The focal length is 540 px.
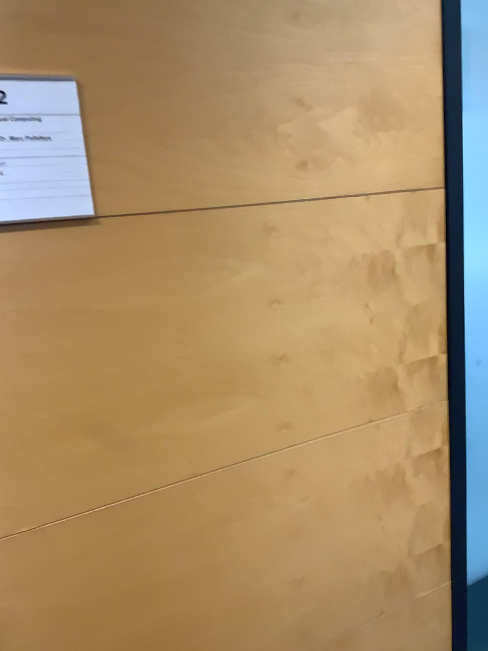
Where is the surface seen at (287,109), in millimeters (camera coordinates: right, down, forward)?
(84, -394, 1019)

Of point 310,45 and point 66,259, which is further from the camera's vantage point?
point 310,45

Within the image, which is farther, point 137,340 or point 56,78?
point 137,340

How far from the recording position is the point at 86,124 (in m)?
0.86

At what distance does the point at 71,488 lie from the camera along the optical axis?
3.05 ft

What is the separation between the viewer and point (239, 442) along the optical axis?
3.51ft

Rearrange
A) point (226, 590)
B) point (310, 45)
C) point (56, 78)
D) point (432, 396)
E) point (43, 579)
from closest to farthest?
1. point (56, 78)
2. point (43, 579)
3. point (310, 45)
4. point (226, 590)
5. point (432, 396)

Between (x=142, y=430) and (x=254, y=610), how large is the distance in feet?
1.61

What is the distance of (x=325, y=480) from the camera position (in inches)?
46.5

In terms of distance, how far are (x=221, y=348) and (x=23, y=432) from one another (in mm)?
372

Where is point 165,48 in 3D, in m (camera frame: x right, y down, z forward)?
(-0.13, -0.45, 0.90)

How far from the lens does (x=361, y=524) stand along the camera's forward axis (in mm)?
1243

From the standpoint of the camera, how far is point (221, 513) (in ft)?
3.52

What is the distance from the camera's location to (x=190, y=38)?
917mm

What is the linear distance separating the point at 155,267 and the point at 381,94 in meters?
0.60

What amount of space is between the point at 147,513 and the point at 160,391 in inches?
9.1

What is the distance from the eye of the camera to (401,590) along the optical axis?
52.6 inches

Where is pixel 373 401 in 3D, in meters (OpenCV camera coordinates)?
(0.29, 0.19, 1.22)

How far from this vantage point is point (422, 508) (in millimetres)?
1328

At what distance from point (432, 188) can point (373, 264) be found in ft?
0.77

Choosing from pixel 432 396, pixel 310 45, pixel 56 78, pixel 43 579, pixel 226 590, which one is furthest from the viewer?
pixel 432 396

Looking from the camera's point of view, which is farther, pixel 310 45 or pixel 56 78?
pixel 310 45

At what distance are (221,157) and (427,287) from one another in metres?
0.58
